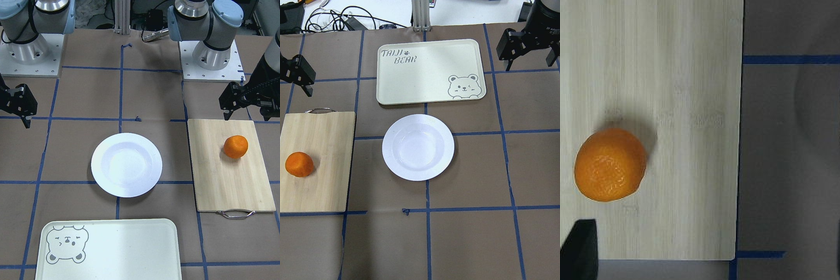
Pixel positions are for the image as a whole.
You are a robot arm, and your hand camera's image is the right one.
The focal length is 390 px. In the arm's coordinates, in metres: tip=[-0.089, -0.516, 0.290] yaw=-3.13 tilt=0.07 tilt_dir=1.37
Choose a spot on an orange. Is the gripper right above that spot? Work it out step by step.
Orange: pixel (610, 166)
Where the gripper would land: (698, 96)
Offset right in the picture ~ -0.087 m
Offset up in the picture ~ -0.054 m
Picture right, in the arm's axes = (cos(yaw), sin(yaw)) = (cos(-3.13), sin(-3.13)) = (-1.000, -0.012)
Picture up, in the arm's axes = (-sin(yaw), cos(yaw)) = (0.012, -1.000)
Move = offset right * picture right + offset up * picture up = -0.087 * (-1.000, -0.012) + (-0.054) * (0.012, -1.000) = (0.086, 0.055) m
Goal = tip + move = (-0.089, -0.516) + (0.086, 0.055) = (-0.003, -0.461) m
Distance to move = sqrt(0.086**2 + 0.055**2) = 0.102 m
Lined up (within 0.02 m)? 0.102 >= 0.02, so no
